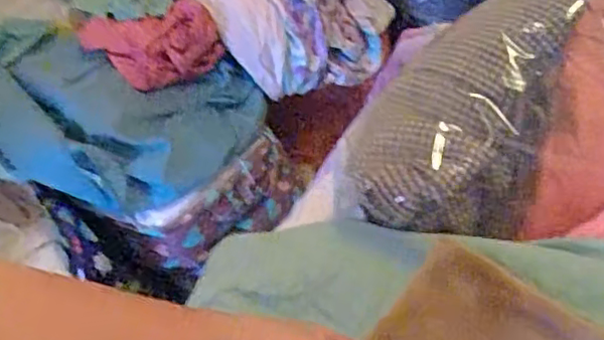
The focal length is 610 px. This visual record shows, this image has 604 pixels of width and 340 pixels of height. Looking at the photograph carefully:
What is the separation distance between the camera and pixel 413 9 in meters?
1.58

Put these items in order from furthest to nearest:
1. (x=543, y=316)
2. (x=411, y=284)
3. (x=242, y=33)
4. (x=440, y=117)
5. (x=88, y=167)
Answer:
(x=242, y=33) > (x=88, y=167) > (x=440, y=117) > (x=411, y=284) > (x=543, y=316)

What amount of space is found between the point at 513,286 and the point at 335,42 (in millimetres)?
969

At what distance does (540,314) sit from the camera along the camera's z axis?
0.45 m

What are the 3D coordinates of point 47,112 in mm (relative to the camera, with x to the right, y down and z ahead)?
(-440, -104, 1131)

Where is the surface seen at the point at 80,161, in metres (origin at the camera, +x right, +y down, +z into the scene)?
(-0.374, -0.017, 1.102)

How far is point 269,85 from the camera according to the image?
52.92 inches

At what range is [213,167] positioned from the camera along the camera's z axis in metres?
1.22

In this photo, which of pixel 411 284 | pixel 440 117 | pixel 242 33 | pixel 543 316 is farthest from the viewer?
pixel 242 33

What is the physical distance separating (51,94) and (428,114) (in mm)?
795

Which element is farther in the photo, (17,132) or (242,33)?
(242,33)

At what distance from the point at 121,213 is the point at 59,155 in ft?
0.47

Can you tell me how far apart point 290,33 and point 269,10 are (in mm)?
65

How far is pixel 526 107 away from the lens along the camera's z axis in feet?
1.82

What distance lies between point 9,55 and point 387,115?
93.3 centimetres

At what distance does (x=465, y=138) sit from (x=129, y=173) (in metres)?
0.72

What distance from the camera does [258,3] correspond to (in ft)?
4.19

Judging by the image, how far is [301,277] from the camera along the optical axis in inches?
23.89

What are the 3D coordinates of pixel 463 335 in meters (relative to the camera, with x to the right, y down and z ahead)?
(0.120, 0.122, 0.452)

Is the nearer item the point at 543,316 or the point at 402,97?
the point at 543,316

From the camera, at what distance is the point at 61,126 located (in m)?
1.11

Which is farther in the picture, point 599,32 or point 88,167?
point 88,167

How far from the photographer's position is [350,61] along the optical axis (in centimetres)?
141.8
